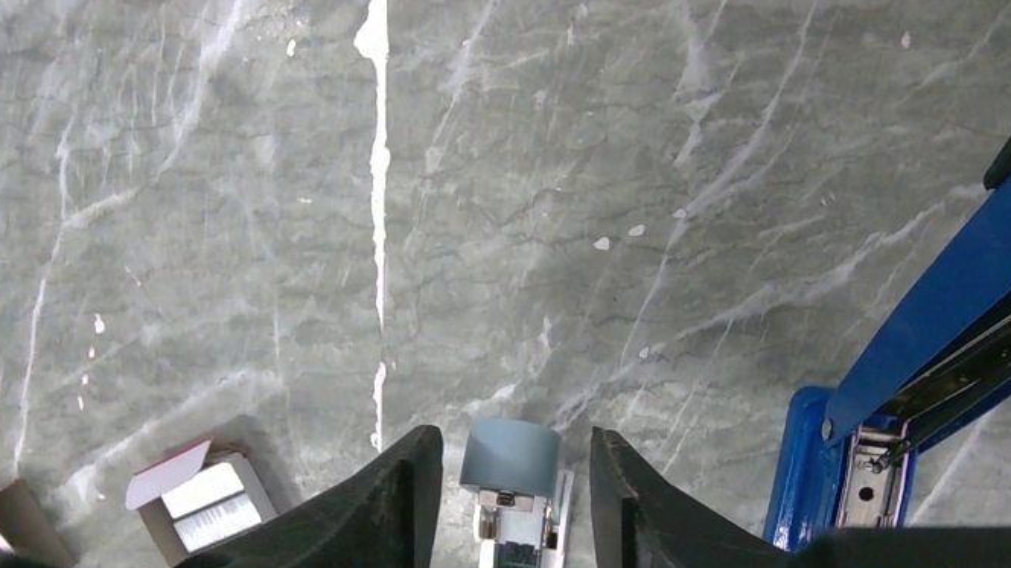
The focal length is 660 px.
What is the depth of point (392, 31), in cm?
19.4
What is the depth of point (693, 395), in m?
0.20
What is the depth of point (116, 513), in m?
0.24
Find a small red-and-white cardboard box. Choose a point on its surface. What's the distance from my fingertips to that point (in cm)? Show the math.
Where the fingertips would meet: at (514, 444), depth ≈ 14.9 cm
Small red-and-white cardboard box: at (198, 500), depth ≈ 22.7 cm
Forward = object depth - fingertip depth = 22.7 - 14.9 = 7.8 cm
Right of the fingertips ≈ -11.2 cm
Down from the fingertips ≈ 2.9 cm
Straight-line distance = sqrt(forward^2 + right^2 + down^2) = sqrt(7.8^2 + (-11.2)^2 + 2.9^2) = 14.0 cm
